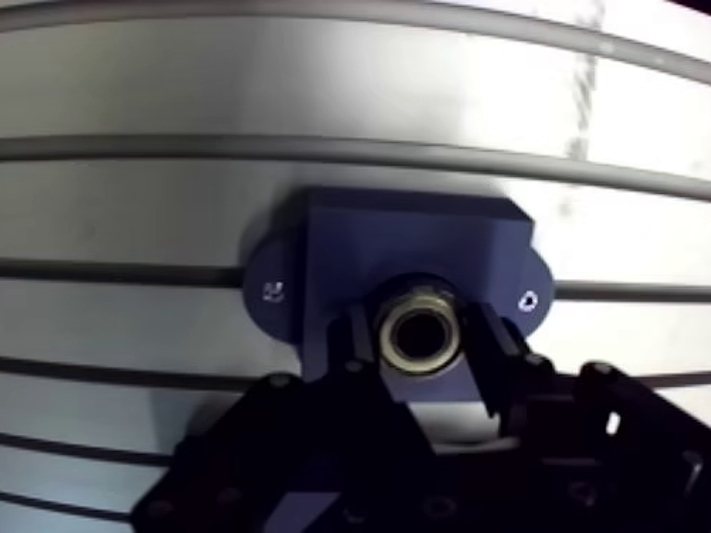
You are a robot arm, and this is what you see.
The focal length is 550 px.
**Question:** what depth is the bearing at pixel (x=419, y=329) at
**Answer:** 0.180 m

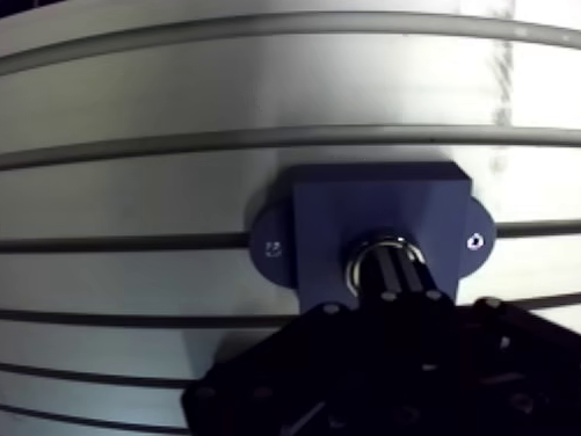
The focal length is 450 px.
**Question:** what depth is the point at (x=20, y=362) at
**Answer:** 0.261 m

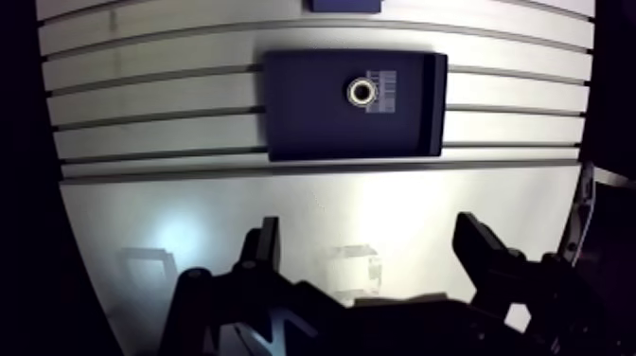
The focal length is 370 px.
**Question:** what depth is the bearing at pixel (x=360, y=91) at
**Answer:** 0.411 m

